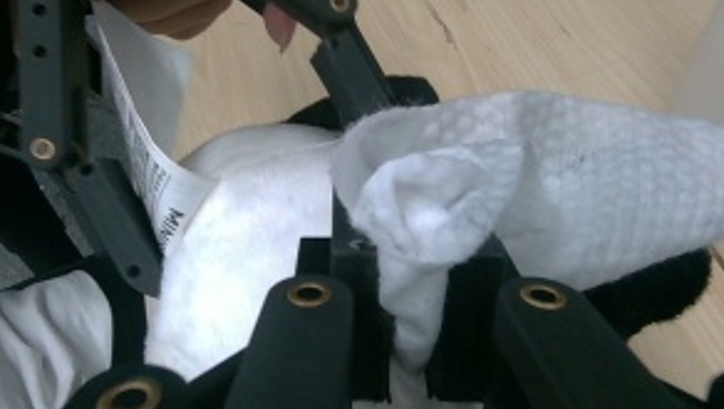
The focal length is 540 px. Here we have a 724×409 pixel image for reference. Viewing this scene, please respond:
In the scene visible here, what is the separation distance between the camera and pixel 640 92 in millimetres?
373

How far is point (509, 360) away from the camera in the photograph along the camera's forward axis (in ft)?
0.224

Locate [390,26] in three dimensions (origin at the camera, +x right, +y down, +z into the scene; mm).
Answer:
(23, -146, 433)

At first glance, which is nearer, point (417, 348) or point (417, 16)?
point (417, 348)

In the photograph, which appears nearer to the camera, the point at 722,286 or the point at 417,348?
the point at 417,348

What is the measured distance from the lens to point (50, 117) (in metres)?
0.128

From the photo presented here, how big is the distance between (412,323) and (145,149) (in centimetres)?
9.2

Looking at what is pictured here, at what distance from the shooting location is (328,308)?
70mm

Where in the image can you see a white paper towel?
(546, 182)

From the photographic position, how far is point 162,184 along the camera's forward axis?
13.4 centimetres

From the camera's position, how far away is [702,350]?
294 millimetres

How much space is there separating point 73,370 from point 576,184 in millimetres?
393

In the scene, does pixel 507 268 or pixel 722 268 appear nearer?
pixel 507 268

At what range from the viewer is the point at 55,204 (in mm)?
1193

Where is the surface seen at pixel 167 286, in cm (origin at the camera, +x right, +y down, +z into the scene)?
(-4.5, 1.9, 12.3)

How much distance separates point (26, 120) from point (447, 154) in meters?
0.107

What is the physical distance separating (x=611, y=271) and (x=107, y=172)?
0.118 meters

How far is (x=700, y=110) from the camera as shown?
10.98 inches
